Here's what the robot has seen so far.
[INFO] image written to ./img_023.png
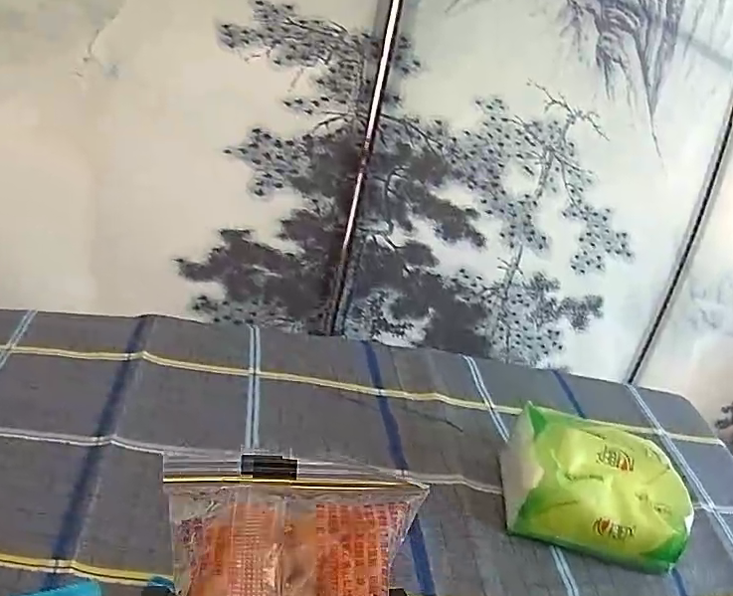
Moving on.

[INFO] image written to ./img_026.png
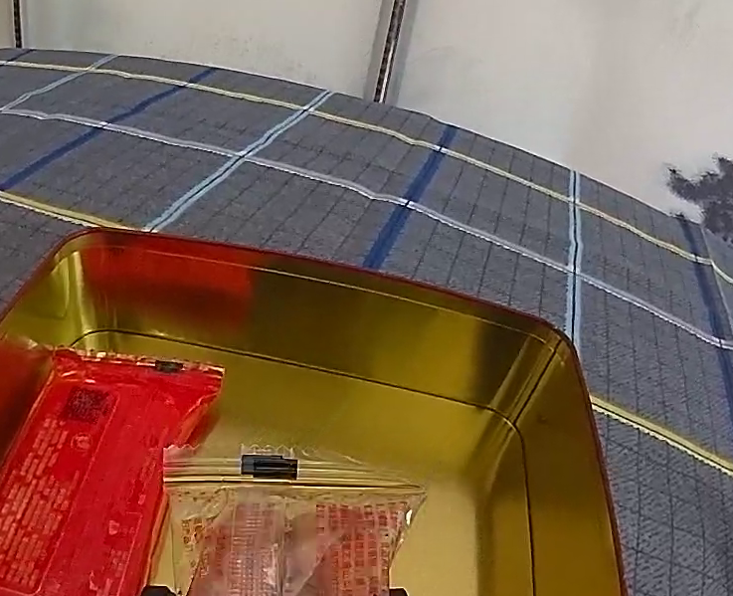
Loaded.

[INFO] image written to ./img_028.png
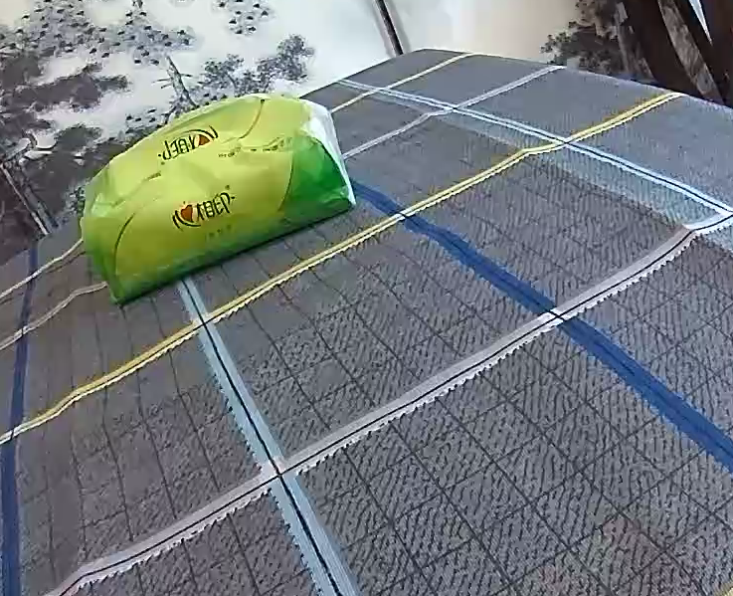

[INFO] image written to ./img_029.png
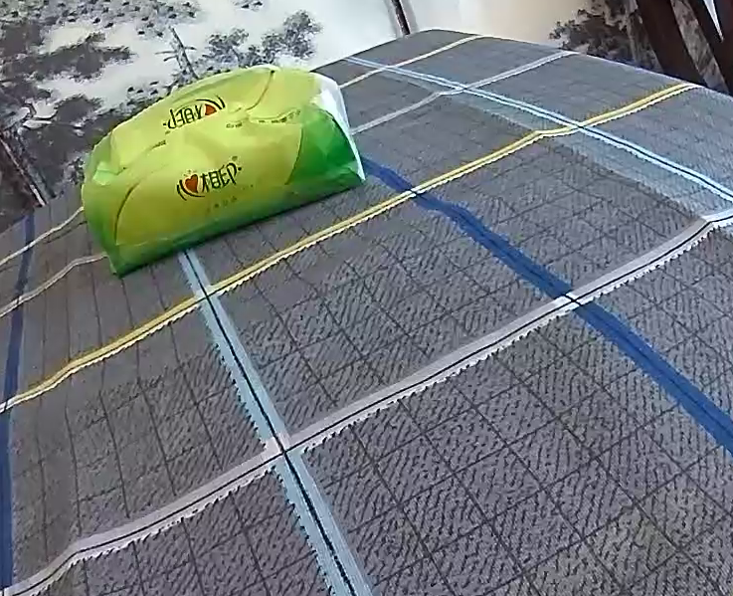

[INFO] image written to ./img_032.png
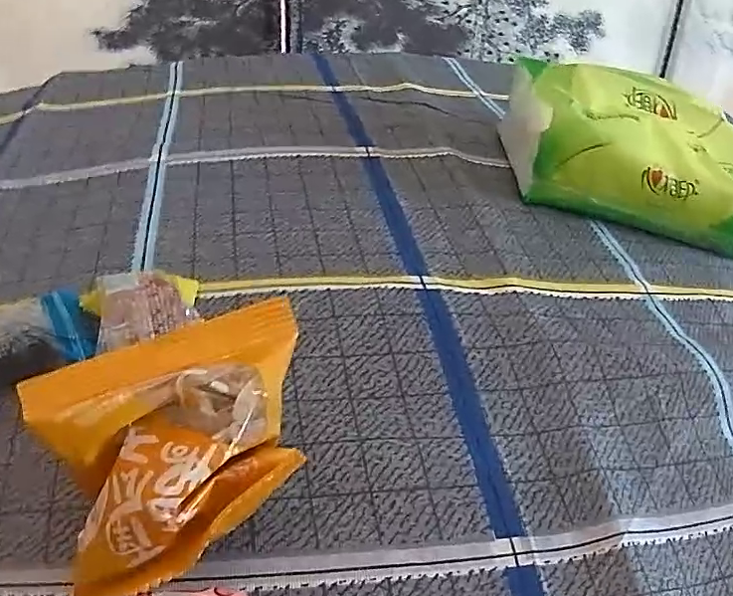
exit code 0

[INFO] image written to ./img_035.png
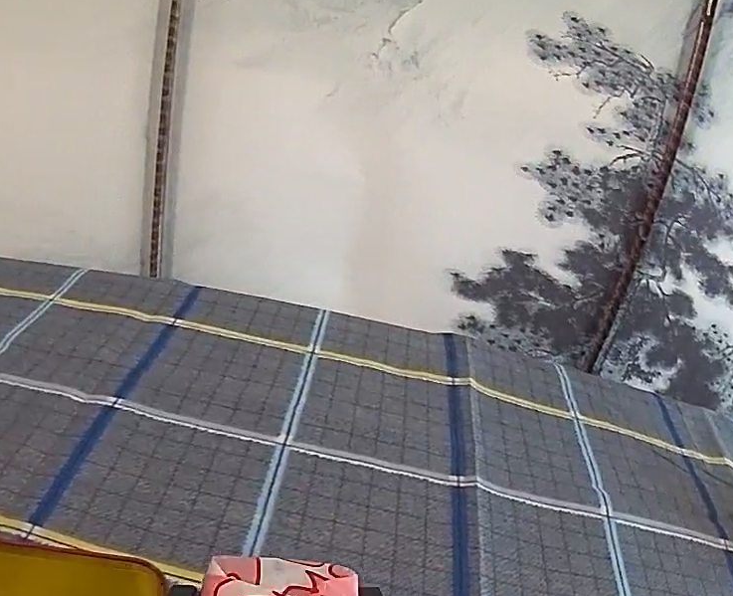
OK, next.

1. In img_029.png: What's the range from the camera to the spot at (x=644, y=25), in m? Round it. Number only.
0.84
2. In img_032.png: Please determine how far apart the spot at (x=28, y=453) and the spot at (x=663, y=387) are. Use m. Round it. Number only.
0.22
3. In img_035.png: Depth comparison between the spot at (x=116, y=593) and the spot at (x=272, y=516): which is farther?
spot at (x=272, y=516)
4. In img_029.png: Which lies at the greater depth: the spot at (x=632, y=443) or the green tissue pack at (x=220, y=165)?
green tissue pack at (x=220, y=165)
